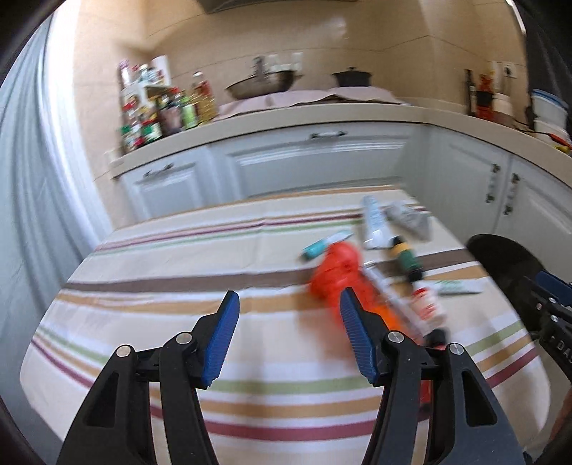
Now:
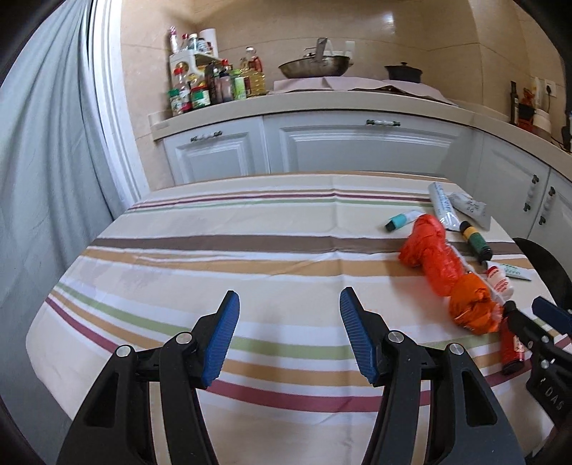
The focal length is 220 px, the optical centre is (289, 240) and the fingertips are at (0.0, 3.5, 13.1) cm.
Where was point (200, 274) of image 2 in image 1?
[141, 316]
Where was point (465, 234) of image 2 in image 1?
[394, 252]
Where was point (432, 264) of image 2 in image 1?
[338, 296]
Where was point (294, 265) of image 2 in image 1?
[210, 305]
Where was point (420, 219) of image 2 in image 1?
[328, 248]
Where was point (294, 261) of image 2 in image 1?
[211, 301]
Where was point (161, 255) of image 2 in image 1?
[114, 299]
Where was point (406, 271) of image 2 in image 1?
[314, 304]
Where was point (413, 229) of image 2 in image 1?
[321, 260]
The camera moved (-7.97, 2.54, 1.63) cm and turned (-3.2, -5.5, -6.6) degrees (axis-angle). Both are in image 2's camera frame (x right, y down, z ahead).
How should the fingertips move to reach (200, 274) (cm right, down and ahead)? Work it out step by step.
Same point in image 1: (141, 316)
Lens distortion: too large to triangulate
Depth by eye ≈ 22.7 cm
Right of the camera ≈ -9.8 cm
Down from the camera ≈ 3.8 cm
From the fingertips = (right, down, depth) − fingertips = (-9.8, 3.8, 22.7) − (0.0, 3.5, 13.1) = (-9.8, 0.3, 9.6) cm
Between the fingers? no
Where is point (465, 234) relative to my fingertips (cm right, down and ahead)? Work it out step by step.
Same point in image 1: (394, 252)
Lens distortion: too large to triangulate
Depth by eye ≈ 21.9 cm
Right of the camera ≈ 23.2 cm
Down from the camera ≈ -0.8 cm
From the fingertips = (right, down, depth) − fingertips = (23.2, -0.8, 21.9) − (0.0, 3.5, 13.1) = (23.2, -4.3, 8.8) cm
Between the fingers? no
